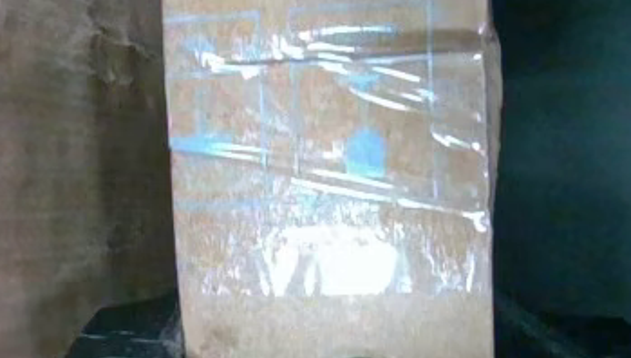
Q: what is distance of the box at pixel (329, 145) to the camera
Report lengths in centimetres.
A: 13.5 cm
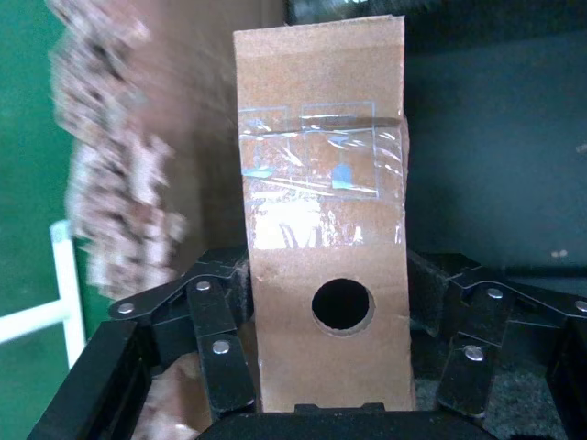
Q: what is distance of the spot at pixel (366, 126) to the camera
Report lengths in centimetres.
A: 13.1 cm
